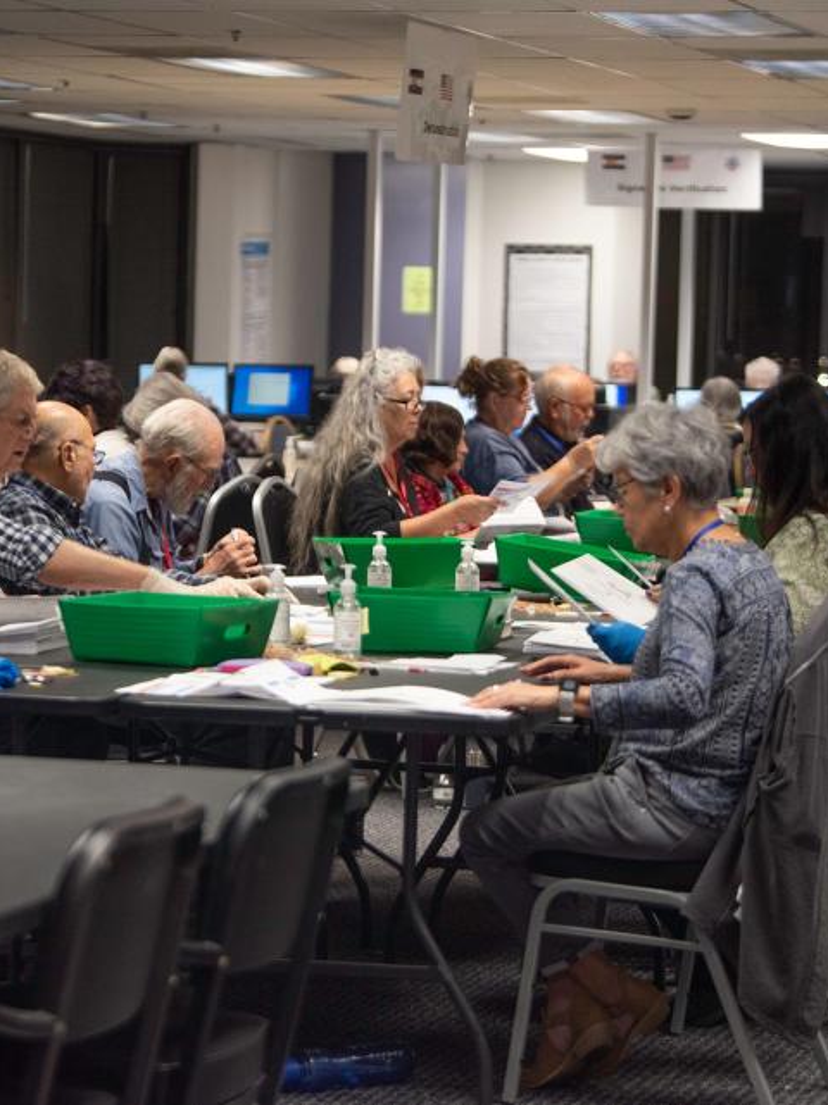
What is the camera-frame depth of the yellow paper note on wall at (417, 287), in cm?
1743.8
